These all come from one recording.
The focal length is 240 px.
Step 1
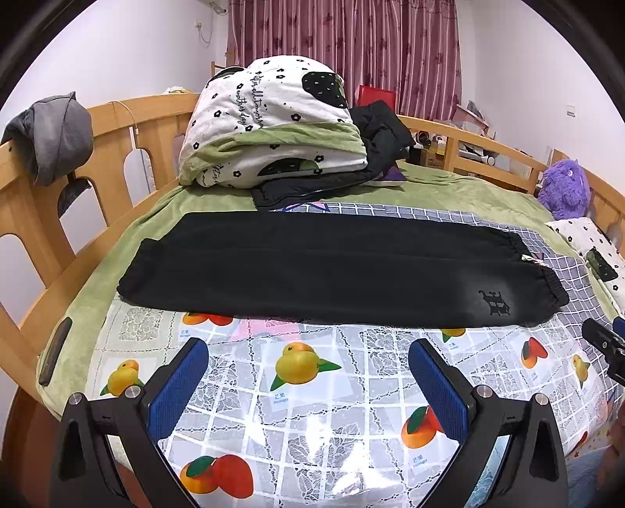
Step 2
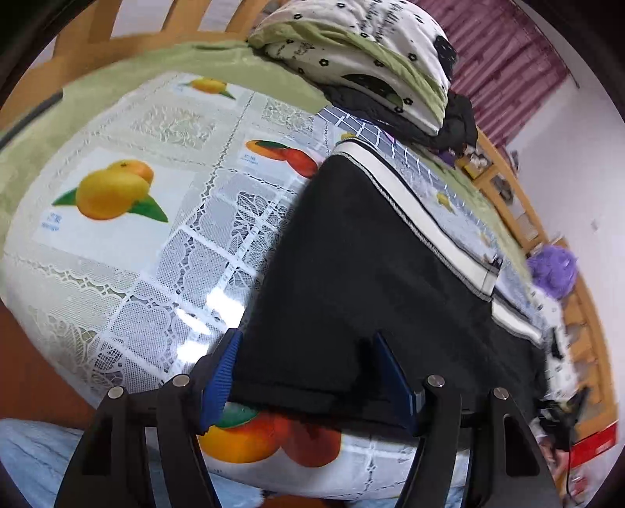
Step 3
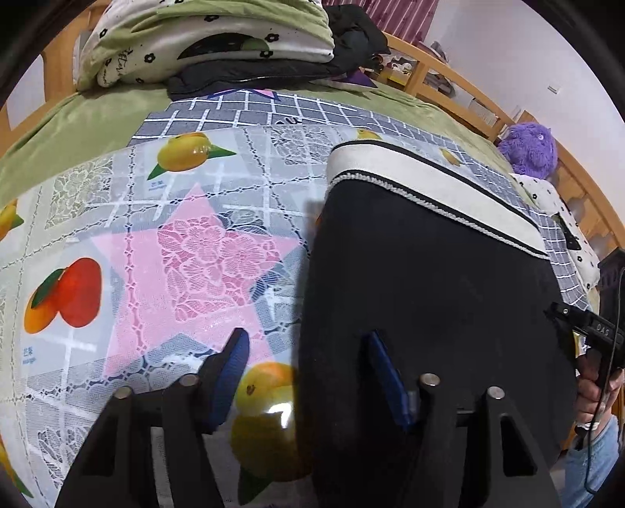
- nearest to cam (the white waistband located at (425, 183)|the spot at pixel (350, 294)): the spot at pixel (350, 294)
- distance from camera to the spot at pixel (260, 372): 11.2 cm
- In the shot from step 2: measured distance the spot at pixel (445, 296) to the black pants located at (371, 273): 8.6 cm
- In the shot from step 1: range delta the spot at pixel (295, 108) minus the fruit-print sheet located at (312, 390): 30.0 cm
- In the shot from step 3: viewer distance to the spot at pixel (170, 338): 10.7 cm
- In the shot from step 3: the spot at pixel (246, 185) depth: 18.6 cm
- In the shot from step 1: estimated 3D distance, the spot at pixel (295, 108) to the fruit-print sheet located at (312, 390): 65.5 cm
